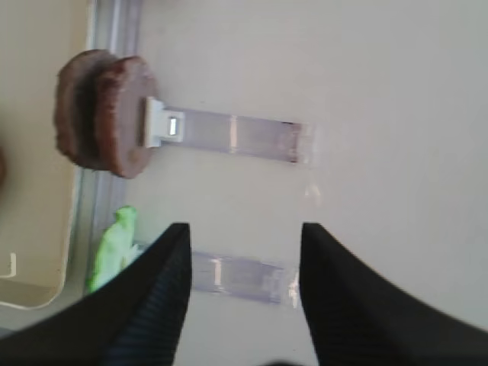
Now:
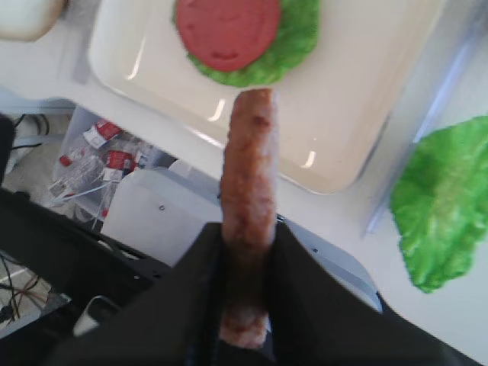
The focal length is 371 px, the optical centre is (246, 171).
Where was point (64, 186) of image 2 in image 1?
out of view
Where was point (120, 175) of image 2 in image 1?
out of view
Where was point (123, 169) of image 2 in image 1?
out of view
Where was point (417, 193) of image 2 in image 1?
hidden
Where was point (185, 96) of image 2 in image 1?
out of view
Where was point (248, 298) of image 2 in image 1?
moved
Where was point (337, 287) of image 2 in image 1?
on the gripper
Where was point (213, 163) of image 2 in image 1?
out of view
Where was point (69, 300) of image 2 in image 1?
out of view
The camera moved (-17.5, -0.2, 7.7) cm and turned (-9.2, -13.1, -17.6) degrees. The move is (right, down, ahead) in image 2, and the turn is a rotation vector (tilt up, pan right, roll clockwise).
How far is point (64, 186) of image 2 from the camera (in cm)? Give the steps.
Same point in image 1: out of view, so can't triangulate
Estimated depth: about 110.1 cm
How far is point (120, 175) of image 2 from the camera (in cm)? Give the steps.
Same point in image 1: out of view, so can't triangulate
Estimated depth: about 112.9 cm
